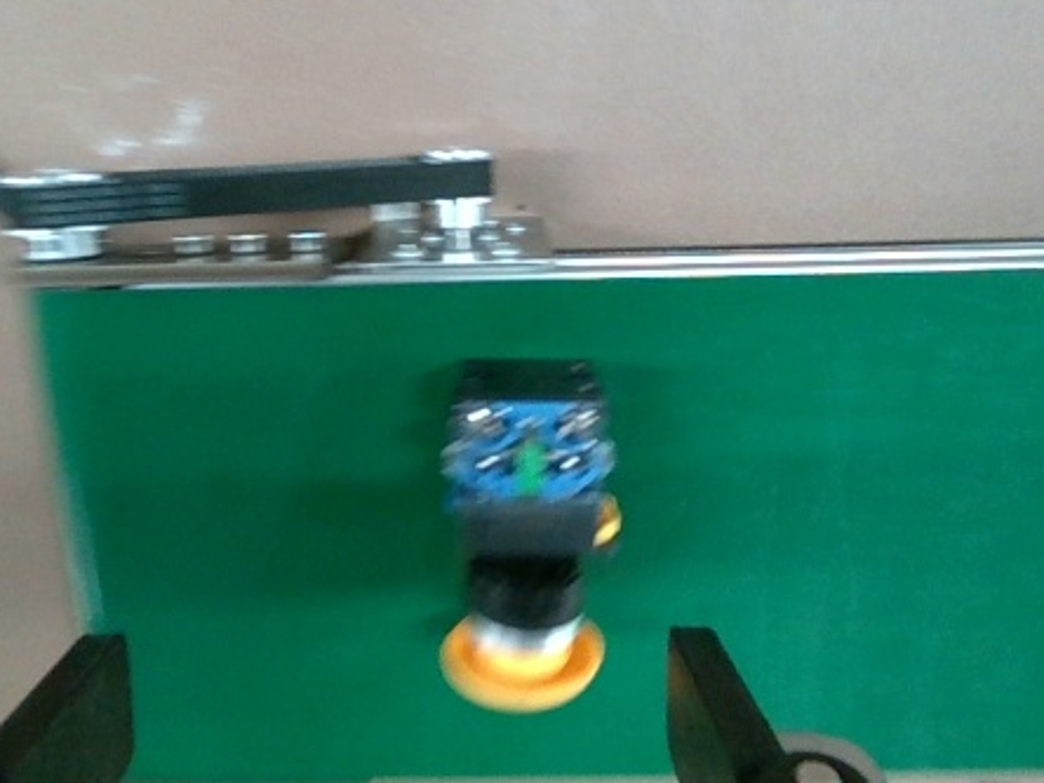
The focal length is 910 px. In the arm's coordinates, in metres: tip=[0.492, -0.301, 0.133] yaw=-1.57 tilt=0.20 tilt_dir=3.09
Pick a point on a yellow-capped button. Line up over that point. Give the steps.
Yellow-capped button: pixel (525, 520)
Going straight down, the gripper lands at: (423, 470)
Offset right in the picture ≈ 0.024 m
Offset up in the picture ≈ -0.001 m
Picture right, in the arm's axes = (cos(yaw), sin(yaw)) = (cos(-1.57), sin(-1.57)) = (0.001, -1.000)
Picture up, in the arm's axes = (-sin(yaw), cos(yaw)) = (1.000, 0.001)
Move = offset right × picture right + offset up × picture up = 0.024 × (0.001, -1.000) + (-0.001) × (1.000, 0.001) = (-0.001, -0.024) m
Target = tip + move = (0.492, -0.301) + (-0.001, -0.024) = (0.491, -0.325) m
Length of the move = √((-0.001)² + (-0.024)²) = 0.024 m
Already lined up (within 0.02 m)? 0.024 ≥ 0.02, so no
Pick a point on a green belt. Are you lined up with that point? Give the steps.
Green belt: pixel (925, 509)
Going straight down, the gripper lands at: (423, 470)
Offset right in the picture ≈ 0.130 m
Offset up in the picture ≈ -0.013 m
Picture right, in the arm's axes = (cos(yaw), sin(yaw)) = (cos(-1.57), sin(-1.57)) = (0.001, -1.000)
Picture up, in the arm's axes = (-sin(yaw), cos(yaw)) = (1.000, 0.001)
Move = offset right × picture right + offset up × picture up = 0.130 × (0.001, -1.000) + (-0.013) × (1.000, 0.001) = (-0.013, -0.130) m
Target = tip + move = (0.492, -0.301) + (-0.013, -0.130) = (0.479, -0.431) m
Length of the move = √((-0.013)² + (-0.130)²) = 0.131 m
Lined up (within 0.02 m)? 0.131 ≥ 0.02, so no
